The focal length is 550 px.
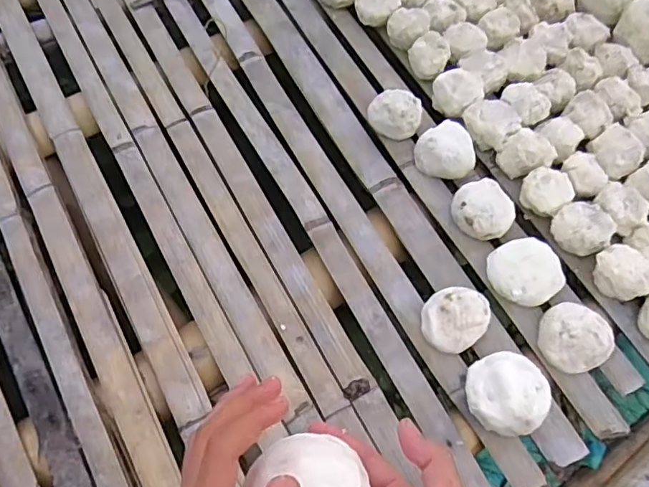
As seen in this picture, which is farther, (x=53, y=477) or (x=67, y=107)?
(x=67, y=107)

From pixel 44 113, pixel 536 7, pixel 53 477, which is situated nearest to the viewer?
pixel 53 477

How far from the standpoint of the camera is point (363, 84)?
0.847 meters

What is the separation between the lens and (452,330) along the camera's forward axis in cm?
66.0

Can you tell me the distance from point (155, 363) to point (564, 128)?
63.2 centimetres

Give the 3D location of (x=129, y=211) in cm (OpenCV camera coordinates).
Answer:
(-26.4, -4.3, 73.8)

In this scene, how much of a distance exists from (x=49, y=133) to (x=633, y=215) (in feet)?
2.656

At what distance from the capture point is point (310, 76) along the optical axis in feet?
2.785

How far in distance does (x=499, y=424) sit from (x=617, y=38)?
2.135 ft

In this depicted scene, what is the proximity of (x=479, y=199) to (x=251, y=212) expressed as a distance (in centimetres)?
30.1

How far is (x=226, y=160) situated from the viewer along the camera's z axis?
30.73 inches

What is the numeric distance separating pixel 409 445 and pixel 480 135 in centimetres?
54.9

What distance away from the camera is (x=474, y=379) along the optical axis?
0.644 meters

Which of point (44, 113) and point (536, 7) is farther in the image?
point (536, 7)

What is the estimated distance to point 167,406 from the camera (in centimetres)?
64.0

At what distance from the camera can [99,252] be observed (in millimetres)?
710

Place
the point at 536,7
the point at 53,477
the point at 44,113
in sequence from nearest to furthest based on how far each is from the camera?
the point at 53,477 < the point at 44,113 < the point at 536,7

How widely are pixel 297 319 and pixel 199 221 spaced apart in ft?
0.623

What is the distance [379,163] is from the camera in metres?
0.791

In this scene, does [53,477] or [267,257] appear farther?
[267,257]

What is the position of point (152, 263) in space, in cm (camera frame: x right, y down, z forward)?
(-22.3, 2.6, 70.9)

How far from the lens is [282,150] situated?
2.599 feet

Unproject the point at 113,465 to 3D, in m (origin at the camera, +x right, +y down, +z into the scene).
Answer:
(-0.230, 0.242, 0.602)
